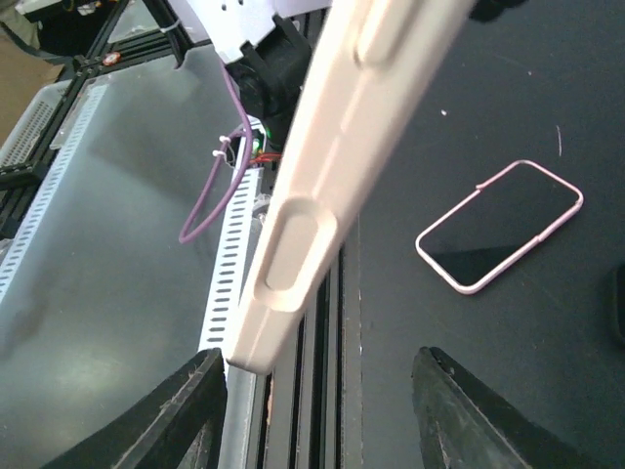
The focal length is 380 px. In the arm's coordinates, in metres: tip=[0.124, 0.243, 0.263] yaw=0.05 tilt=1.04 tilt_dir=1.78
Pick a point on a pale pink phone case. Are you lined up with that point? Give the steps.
Pale pink phone case: at (463, 288)
Going straight down, the gripper lands at: (319, 368)
Error right in the picture ≈ 0.072 m
Error up in the picture ≈ 0.123 m
Picture right, in the arm's axes = (cos(yaw), sin(yaw)) = (cos(0.05), sin(0.05)) = (0.999, 0.050)
Picture up, in the arm's axes = (-sin(yaw), cos(yaw)) = (-0.050, 0.999)
Move = error right × picture right + error up × picture up = 0.072 × (0.999, 0.050) + 0.123 × (-0.050, 0.999) = (0.066, 0.126) m
Target = tip + move = (0.124, 0.243) + (0.066, 0.126) = (0.190, 0.369) m
Length of the move = √(0.066² + 0.126²) = 0.142 m
Lined up (within 0.02 m)? 0.142 ≥ 0.02, so no
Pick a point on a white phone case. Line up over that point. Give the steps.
White phone case: at (381, 51)
Going straight down, the gripper lands at: (319, 368)
Error right in the picture ≈ 0.026 m
Error up in the picture ≈ 0.013 m
Picture right, in the arm's axes = (cos(yaw), sin(yaw)) = (cos(0.05), sin(0.05)) = (0.999, 0.050)
Picture up, in the arm's axes = (-sin(yaw), cos(yaw)) = (-0.050, 0.999)
Move = error right × picture right + error up × picture up = 0.026 × (0.999, 0.050) + 0.013 × (-0.050, 0.999) = (0.025, 0.014) m
Target = tip + move = (0.124, 0.243) + (0.025, 0.014) = (0.149, 0.257) m
Length of the move = √(0.025² + 0.014²) = 0.029 m
Already lined up (within 0.02 m)? 0.029 ≥ 0.02, so no
